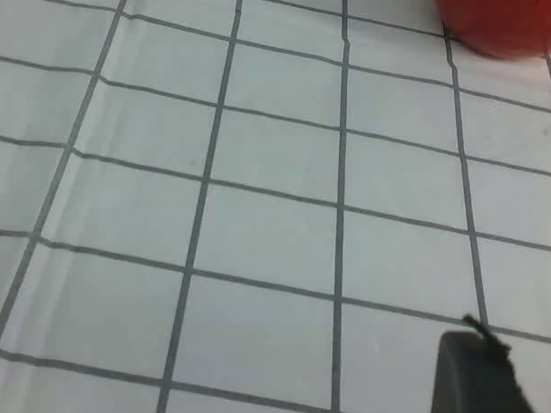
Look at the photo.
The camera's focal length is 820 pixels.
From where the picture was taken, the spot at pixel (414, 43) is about 0.337 meters away.
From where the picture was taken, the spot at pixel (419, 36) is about 0.340 meters away.
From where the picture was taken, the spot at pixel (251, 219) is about 0.252 meters away.
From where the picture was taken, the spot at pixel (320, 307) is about 0.236 meters away.
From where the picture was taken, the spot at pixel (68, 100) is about 0.266 meters away.
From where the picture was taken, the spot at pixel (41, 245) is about 0.227 meters away.
